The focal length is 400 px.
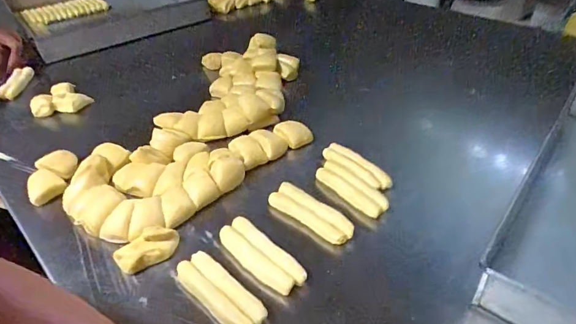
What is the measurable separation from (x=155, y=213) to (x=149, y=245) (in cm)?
4.6

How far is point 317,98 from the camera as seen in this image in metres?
0.842

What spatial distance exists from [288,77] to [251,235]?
413mm

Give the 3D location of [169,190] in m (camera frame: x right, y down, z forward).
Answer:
(-0.151, 0.037, 0.506)

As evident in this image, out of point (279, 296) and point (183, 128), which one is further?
point (183, 128)

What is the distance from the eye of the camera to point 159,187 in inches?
20.28

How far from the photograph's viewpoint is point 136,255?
422 millimetres

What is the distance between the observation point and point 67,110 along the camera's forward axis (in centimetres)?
69.3

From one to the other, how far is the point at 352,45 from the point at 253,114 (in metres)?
0.221

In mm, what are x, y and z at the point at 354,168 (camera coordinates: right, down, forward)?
(86, 9, 514)

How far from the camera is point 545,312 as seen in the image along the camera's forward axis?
323 mm

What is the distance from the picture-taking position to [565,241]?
49.0 cm

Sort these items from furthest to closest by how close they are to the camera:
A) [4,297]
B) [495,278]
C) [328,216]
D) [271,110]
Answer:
[271,110], [328,216], [495,278], [4,297]

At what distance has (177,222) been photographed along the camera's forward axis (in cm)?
46.6

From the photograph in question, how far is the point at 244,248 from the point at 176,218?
97mm

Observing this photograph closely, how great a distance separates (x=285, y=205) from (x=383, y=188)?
0.405 feet

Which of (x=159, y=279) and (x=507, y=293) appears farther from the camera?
(x=159, y=279)

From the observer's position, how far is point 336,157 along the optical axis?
0.536 metres

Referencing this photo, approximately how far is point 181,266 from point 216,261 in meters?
0.035

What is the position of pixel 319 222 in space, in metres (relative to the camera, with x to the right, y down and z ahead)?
(0.036, 0.069, 0.454)

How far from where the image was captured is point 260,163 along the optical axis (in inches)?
21.50

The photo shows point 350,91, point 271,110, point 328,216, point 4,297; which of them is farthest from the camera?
point 350,91

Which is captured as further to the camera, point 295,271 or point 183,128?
point 183,128
